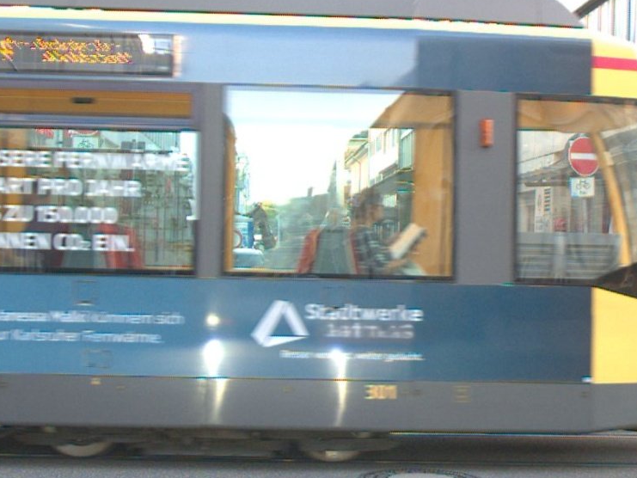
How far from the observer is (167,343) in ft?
30.9

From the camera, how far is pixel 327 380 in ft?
30.9

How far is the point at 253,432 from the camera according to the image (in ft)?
31.5

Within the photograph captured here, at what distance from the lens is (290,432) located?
974 cm

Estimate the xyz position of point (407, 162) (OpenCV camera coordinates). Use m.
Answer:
(0.76, -0.62, 11.68)

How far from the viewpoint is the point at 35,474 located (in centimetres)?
902

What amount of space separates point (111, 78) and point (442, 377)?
9.74ft

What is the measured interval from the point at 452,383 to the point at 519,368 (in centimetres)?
50

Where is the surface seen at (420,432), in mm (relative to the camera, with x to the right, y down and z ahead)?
(739, 1331, 10017)

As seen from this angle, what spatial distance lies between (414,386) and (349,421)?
504mm

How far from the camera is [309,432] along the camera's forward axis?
972cm

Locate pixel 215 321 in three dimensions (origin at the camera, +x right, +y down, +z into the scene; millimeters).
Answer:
(-700, 538, 9431)

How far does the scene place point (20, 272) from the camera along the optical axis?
30.7ft

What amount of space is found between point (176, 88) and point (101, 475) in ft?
8.31

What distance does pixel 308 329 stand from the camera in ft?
31.0

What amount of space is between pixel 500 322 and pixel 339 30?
2.21m

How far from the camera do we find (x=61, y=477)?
893 centimetres

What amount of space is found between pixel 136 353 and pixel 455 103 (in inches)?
152
